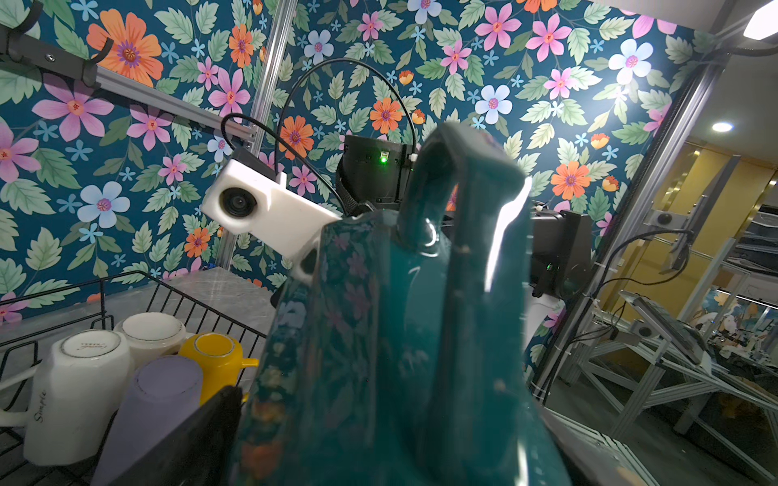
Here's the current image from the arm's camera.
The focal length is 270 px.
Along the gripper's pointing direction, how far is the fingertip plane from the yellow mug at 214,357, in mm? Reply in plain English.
201 millimetres more.
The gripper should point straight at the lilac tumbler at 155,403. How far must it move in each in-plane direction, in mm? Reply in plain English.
Correction is 200 millimetres left and 147 millimetres down.
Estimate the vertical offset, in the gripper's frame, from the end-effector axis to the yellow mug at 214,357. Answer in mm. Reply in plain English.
The gripper should go 197 millimetres down.
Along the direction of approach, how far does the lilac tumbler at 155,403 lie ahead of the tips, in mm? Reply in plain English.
Looks like 104 millimetres.
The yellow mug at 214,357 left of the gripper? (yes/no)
yes
